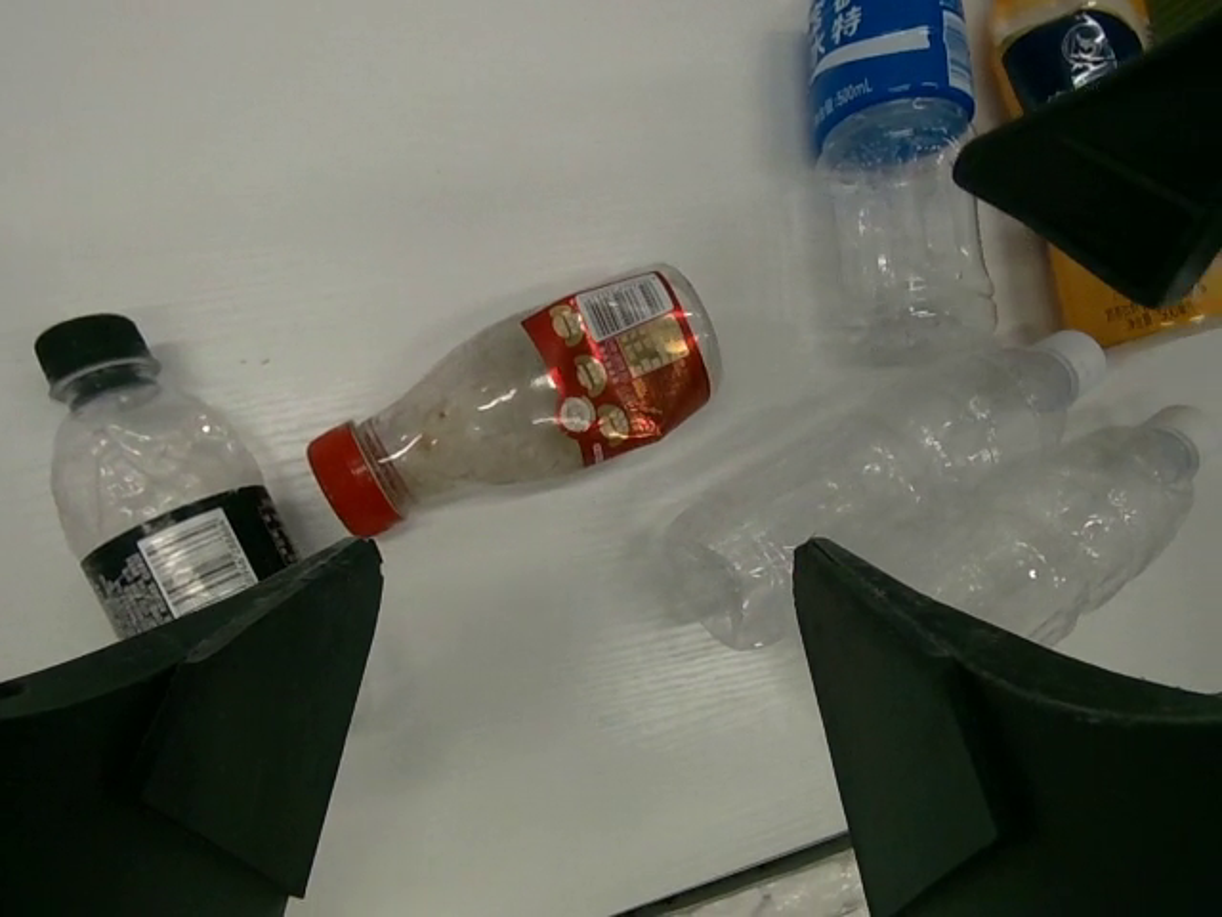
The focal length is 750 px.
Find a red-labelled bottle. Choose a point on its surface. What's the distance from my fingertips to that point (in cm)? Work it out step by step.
Where the fingertips would meet: at (586, 551), depth: about 14.9 cm
Red-labelled bottle: at (535, 392), depth: about 25.3 cm
Ahead = object depth - fingertip depth = 25.3 - 14.9 = 10.4 cm
Right of the fingertips: about -2.1 cm
Down from the fingertips: about -4.2 cm
Total distance = sqrt(ahead^2 + right^2 + down^2) = sqrt(10.4^2 + (-2.1)^2 + (-4.2)^2) = 11.4 cm
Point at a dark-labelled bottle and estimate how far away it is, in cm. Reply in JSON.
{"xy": [163, 514], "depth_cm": 21.6}
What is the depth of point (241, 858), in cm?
9.7
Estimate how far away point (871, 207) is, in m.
0.35
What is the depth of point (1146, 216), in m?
0.19
